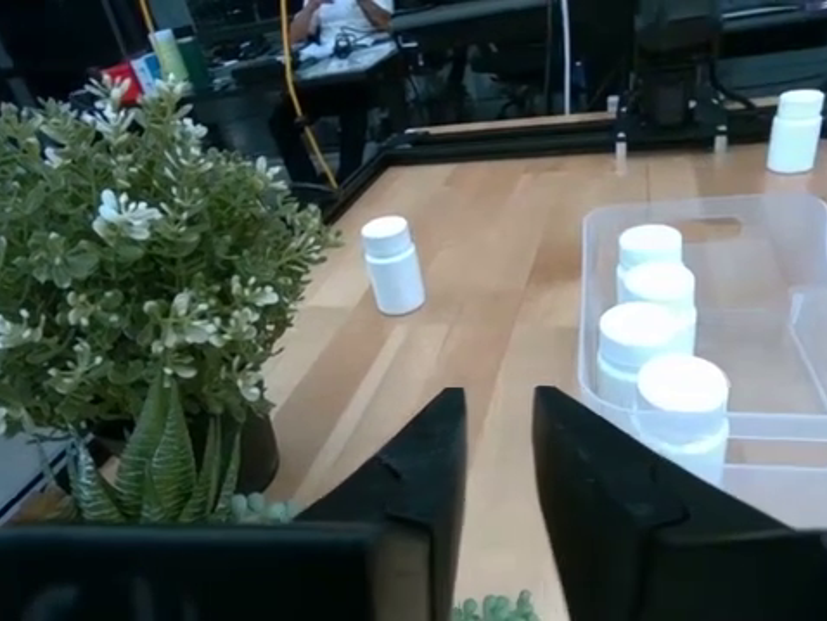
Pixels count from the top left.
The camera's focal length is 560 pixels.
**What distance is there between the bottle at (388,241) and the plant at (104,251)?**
About 0.241 metres apart.

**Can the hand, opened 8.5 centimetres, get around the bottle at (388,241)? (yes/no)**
yes

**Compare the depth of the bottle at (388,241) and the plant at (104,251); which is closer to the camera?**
The plant is in front.

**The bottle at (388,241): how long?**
That's around 0.079 metres.

